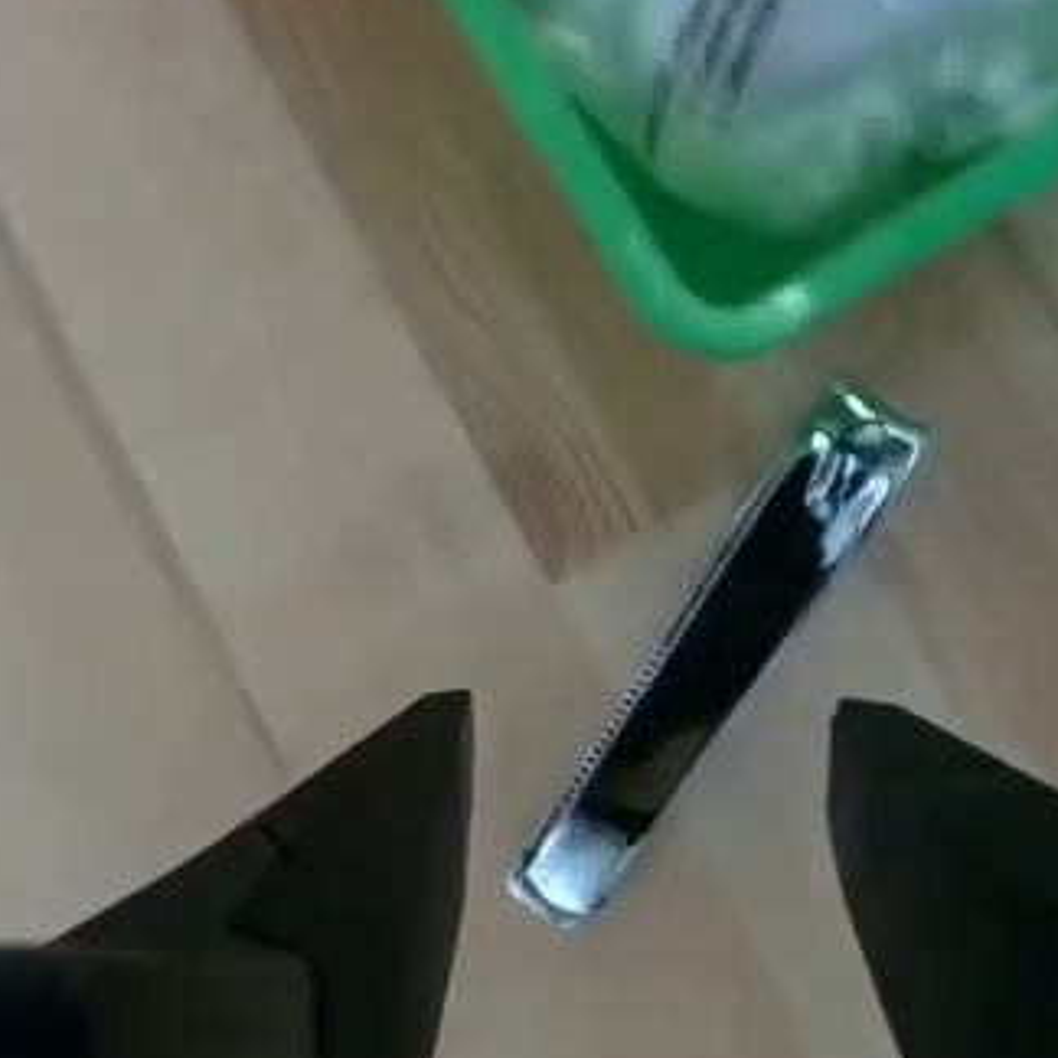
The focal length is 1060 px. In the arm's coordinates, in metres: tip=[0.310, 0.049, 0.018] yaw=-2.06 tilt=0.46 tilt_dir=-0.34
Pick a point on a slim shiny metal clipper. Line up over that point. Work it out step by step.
Slim shiny metal clipper: at (713, 664)
Where the gripper would land: (648, 713)
Offset right in the picture ≈ 0.008 m
Offset up in the picture ≈ 0.006 m
Picture right, in the arm's axes = (cos(yaw), sin(yaw)) = (cos(-2.06), sin(-2.06)) = (-0.470, -0.883)
Picture up, in the arm's axes = (-sin(yaw), cos(yaw)) = (0.883, -0.470)
Move = offset right * picture right + offset up * picture up = 0.008 * (-0.470, -0.883) + 0.006 * (0.883, -0.470) = (0.002, -0.010) m
New position = tip + move = (0.310, 0.049) + (0.002, -0.010) = (0.312, 0.039) m
Length of the move = sqrt(0.002^2 + (-0.010)^2) = 0.010 m
Lined up to begin with (within 0.02 m)? 0.010 < 0.02, so yes
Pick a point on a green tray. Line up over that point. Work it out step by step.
Green tray: at (814, 269)
Where the gripper would land: (648, 713)
Offset right in the picture ≈ 0.012 m
Offset up in the picture ≈ 0.038 m
Picture right, in the arm's axes = (cos(yaw), sin(yaw)) = (cos(-2.06), sin(-2.06)) = (-0.470, -0.883)
Picture up, in the arm's axes = (-sin(yaw), cos(yaw)) = (0.883, -0.470)
Move = offset right * picture right + offset up * picture up = 0.012 * (-0.470, -0.883) + 0.038 * (0.883, -0.470) = (0.028, -0.028) m
New position = tip + move = (0.310, 0.049) + (0.028, -0.028) = (0.338, 0.021) m
Length of the move = sqrt(0.028^2 + (-0.028)^2) = 0.040 m
Lined up to begin with (within 0.02 m)? 0.040 >= 0.02, so no
